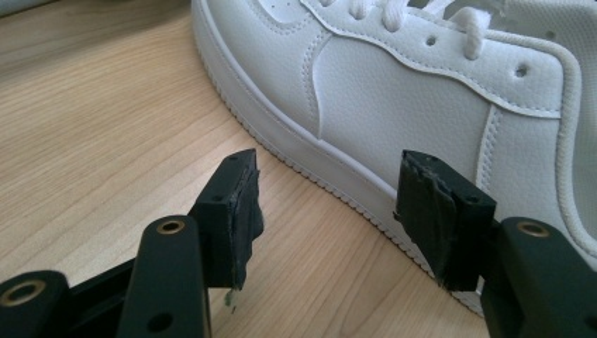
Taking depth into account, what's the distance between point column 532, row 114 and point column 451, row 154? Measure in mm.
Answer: approximately 28 mm
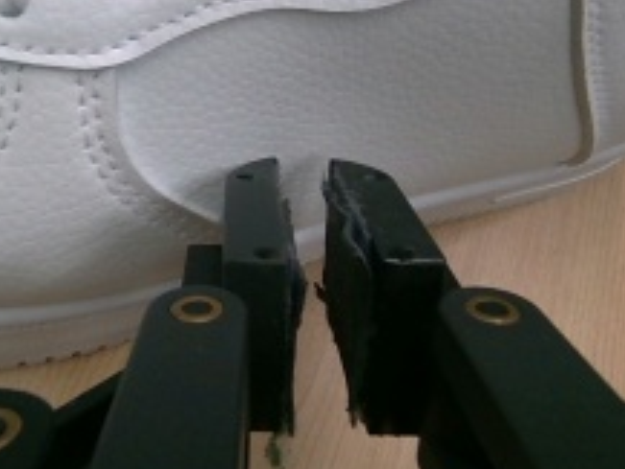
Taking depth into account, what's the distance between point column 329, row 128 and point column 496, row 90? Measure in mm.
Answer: approximately 38 mm
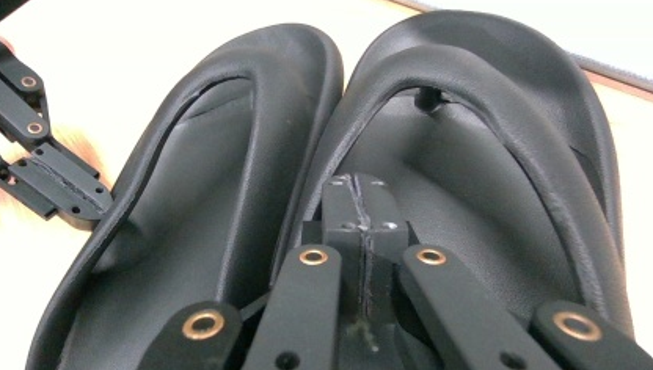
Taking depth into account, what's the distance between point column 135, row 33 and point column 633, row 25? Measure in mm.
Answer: approximately 341 mm
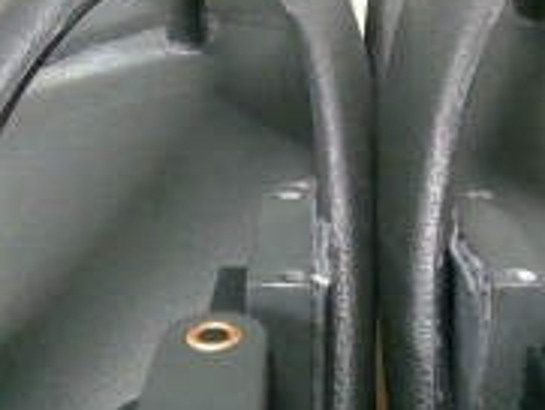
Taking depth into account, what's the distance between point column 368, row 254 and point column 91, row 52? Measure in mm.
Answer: approximately 120 mm
